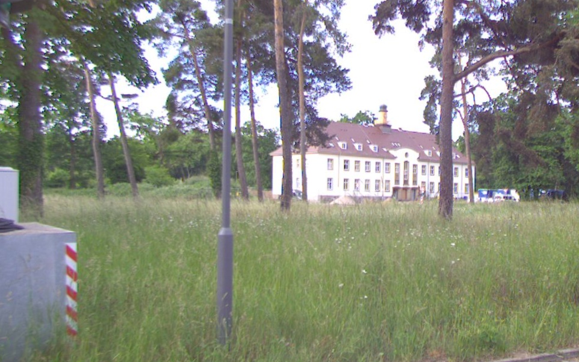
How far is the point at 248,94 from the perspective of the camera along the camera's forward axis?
5239cm

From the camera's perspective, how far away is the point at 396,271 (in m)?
6.03

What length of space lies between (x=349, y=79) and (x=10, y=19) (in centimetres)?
5090

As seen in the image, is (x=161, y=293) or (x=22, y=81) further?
(x=22, y=81)

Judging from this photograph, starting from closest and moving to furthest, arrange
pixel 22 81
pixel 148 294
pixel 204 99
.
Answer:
pixel 148 294 < pixel 22 81 < pixel 204 99

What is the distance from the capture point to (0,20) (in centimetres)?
508

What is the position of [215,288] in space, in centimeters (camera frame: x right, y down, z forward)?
(-69, 101, 594)

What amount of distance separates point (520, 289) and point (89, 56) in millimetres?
14743

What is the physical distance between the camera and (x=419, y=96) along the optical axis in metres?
66.8

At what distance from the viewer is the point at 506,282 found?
5793 millimetres

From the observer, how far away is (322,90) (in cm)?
5689

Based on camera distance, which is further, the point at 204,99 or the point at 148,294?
the point at 204,99

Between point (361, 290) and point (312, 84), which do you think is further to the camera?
point (312, 84)

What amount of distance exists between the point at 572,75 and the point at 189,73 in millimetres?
44901

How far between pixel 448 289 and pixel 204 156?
50874 millimetres

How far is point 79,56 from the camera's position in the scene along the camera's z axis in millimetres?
20046

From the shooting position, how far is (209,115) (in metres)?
56.3

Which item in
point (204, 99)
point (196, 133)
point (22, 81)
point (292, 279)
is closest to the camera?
point (292, 279)

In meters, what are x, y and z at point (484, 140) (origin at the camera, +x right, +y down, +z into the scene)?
(6.15, -1.25, 18.25)

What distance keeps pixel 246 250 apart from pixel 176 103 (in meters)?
53.2

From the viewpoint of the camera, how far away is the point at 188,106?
59.4 metres

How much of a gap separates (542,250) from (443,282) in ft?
4.47

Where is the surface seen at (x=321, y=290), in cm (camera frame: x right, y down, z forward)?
(35, 112, 634)
